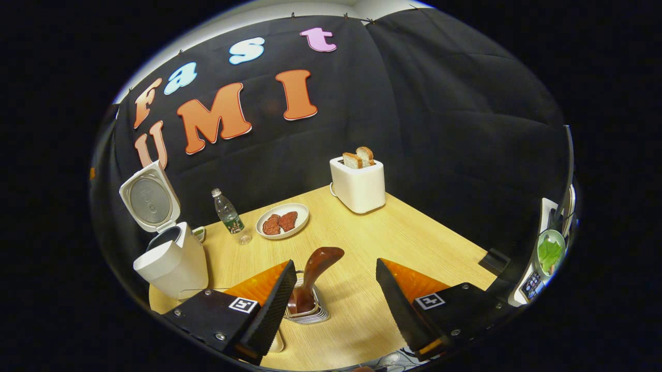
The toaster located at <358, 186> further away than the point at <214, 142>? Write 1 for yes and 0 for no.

0

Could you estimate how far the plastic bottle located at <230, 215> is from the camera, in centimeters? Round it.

about 44 cm

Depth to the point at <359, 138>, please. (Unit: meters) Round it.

about 0.83 m

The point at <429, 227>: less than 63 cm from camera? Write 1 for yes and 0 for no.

1

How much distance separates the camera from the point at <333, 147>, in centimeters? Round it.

about 81 cm

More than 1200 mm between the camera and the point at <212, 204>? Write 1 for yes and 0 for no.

0

